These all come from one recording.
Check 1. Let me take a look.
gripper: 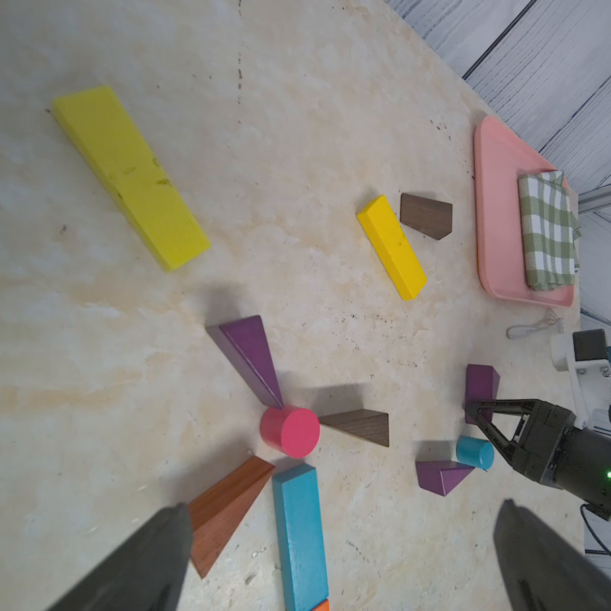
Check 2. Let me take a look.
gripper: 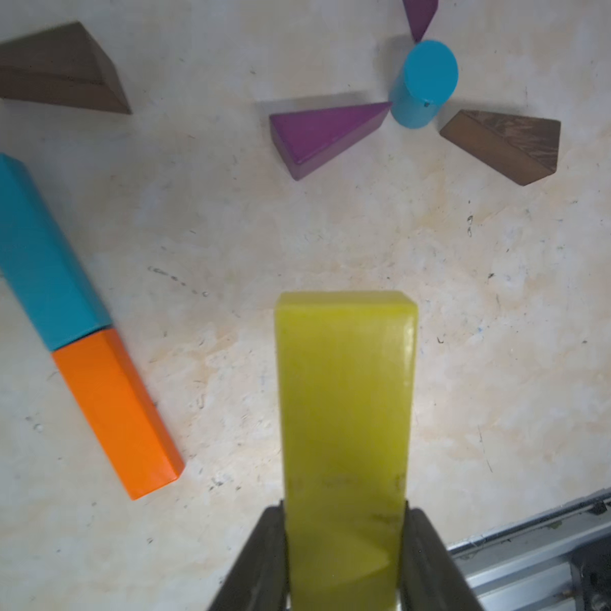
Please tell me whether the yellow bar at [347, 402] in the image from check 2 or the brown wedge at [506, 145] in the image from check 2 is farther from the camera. The brown wedge is deeper.
